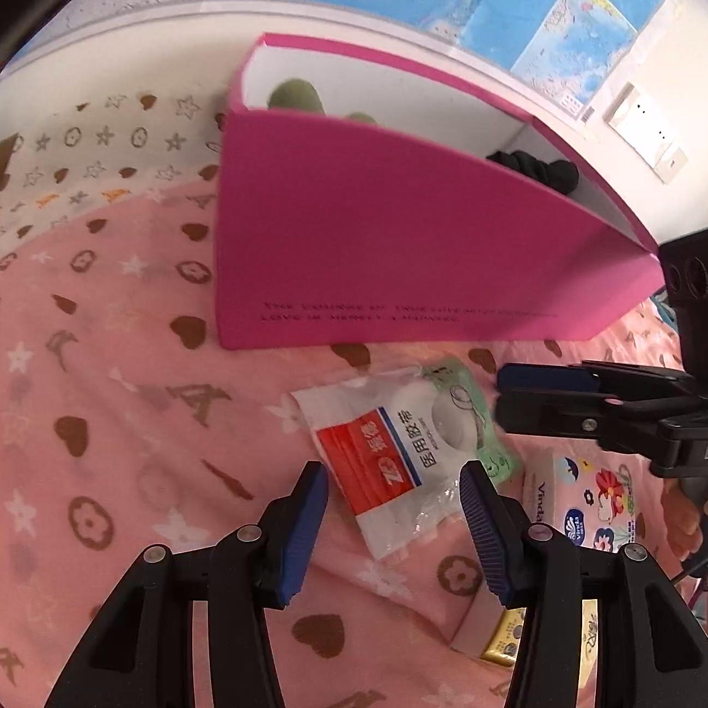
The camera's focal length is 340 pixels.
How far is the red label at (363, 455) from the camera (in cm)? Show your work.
Physical span ≈ 3.5 cm
Edge pixels: (349, 422), (384, 503)
Span in pixels = √((384 - 349)² + (503 - 422)²) = 88 px
Distance from the camera = focal length × physical span / span in pixels = 340 × 3.5 / 88 = 13.5 cm
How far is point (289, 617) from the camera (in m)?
0.092
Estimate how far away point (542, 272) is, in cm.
14.5
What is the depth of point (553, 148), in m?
0.254
